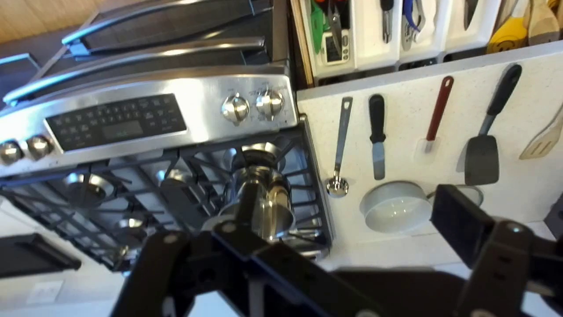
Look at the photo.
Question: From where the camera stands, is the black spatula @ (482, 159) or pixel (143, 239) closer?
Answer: The black spatula @ (482, 159)

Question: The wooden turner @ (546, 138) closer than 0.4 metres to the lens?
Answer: No

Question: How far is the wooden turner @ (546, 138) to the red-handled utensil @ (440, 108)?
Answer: ~0.293 metres

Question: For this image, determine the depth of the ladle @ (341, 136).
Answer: ~0.722 metres

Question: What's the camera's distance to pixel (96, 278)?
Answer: ~1.246 metres

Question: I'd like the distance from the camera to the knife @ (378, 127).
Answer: ~0.693 metres

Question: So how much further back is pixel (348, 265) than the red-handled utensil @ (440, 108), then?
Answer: ~0.443 metres

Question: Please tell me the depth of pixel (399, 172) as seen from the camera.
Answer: ~0.823 metres

